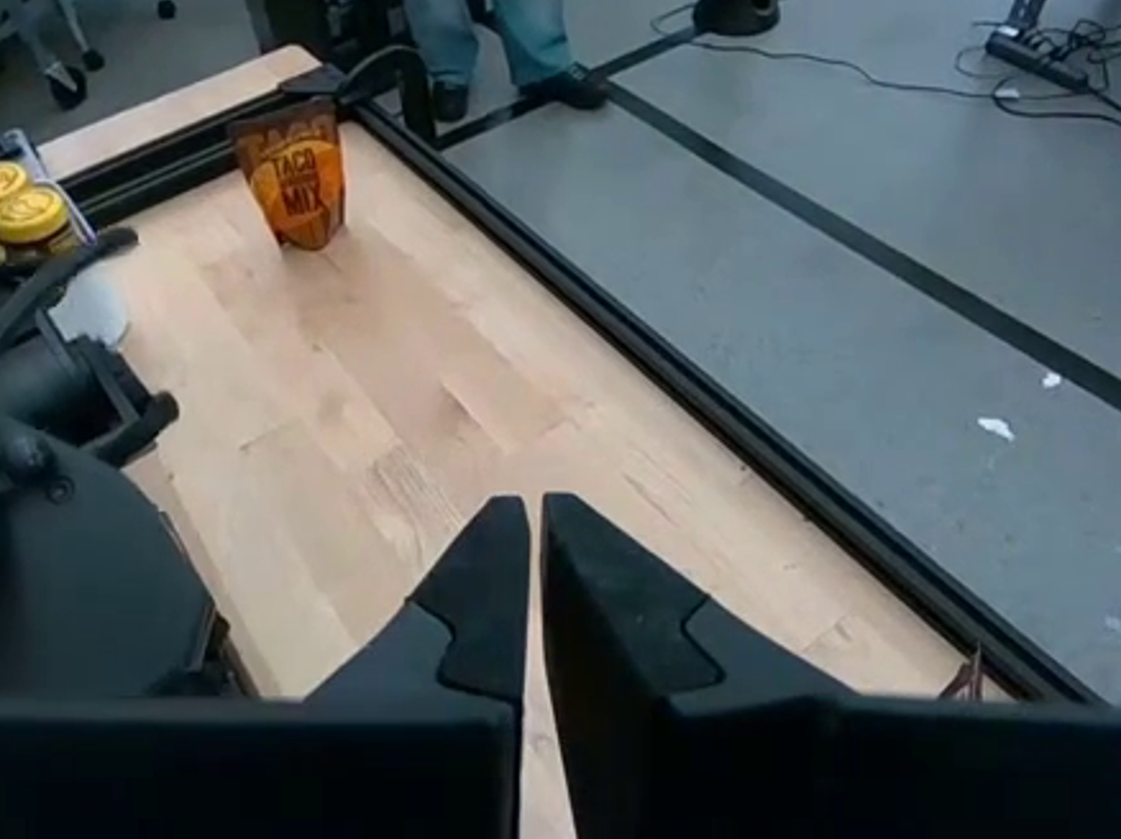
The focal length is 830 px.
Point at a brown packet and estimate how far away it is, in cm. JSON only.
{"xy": [287, 147], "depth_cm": 62.1}
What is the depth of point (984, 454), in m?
1.442
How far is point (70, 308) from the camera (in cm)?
59.3
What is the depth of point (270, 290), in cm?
65.8
